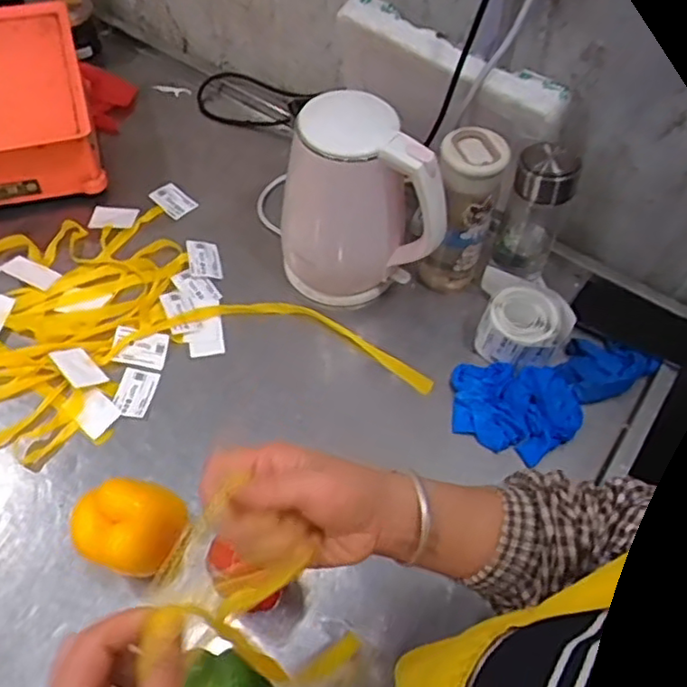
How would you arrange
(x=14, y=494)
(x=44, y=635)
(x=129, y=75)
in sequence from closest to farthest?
(x=44, y=635) < (x=14, y=494) < (x=129, y=75)

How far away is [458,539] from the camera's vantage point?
0.432m

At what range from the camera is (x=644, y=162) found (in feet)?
2.492

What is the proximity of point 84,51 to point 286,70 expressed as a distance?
336 millimetres

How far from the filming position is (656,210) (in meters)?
0.789

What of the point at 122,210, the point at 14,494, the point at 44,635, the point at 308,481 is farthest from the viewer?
the point at 122,210

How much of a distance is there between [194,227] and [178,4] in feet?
1.260

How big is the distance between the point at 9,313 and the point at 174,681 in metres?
0.572

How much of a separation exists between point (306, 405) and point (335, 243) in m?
0.194

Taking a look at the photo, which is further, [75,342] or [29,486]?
[75,342]

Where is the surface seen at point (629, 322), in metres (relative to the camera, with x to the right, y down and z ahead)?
(0.368, -0.027, 0.841)

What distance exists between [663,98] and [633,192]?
0.119 m

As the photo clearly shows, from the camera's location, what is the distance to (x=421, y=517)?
422mm

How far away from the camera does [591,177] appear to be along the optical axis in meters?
0.790

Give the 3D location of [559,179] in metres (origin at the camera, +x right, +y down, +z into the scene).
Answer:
(0.221, -0.168, 0.668)

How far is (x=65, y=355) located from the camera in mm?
713

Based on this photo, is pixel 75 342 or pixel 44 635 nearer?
pixel 44 635

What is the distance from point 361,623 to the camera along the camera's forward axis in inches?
23.79

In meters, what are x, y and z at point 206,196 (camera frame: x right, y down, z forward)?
(-0.184, -0.198, 0.875)

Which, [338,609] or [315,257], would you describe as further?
[315,257]

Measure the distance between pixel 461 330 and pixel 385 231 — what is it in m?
0.166

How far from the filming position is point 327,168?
2.233 feet

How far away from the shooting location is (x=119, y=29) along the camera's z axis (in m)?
1.049
